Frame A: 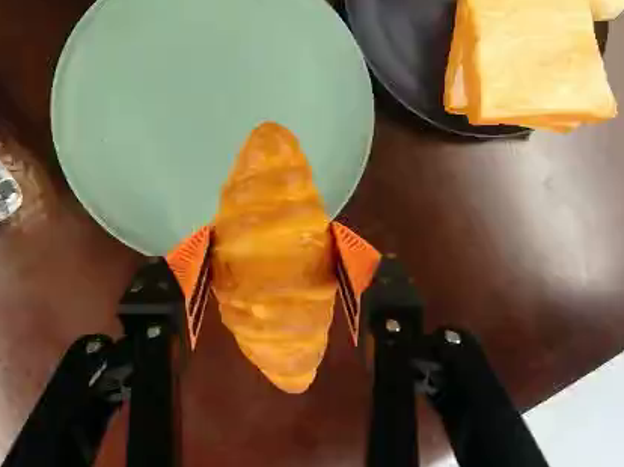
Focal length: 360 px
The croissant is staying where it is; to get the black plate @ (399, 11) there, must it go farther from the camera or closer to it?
Closer
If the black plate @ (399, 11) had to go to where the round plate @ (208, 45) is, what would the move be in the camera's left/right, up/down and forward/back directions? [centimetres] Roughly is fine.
Left: 17 cm, then down: 4 cm, then back: 2 cm
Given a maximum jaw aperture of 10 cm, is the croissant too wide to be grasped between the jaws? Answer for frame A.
No
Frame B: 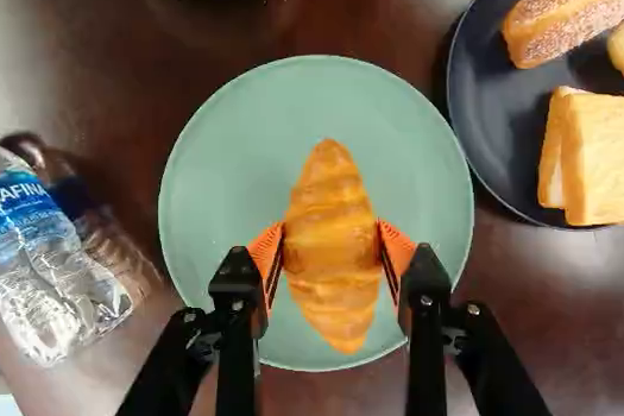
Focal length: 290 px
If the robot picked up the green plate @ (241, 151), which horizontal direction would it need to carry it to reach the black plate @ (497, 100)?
Right
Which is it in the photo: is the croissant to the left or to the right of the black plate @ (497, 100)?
Left
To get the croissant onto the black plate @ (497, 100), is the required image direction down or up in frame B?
Up
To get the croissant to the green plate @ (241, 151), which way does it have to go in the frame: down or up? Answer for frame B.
Up
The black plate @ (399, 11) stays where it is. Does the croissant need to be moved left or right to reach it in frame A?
Right
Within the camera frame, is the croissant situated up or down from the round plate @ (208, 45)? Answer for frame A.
Down
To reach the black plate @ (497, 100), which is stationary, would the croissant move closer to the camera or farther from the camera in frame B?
Farther
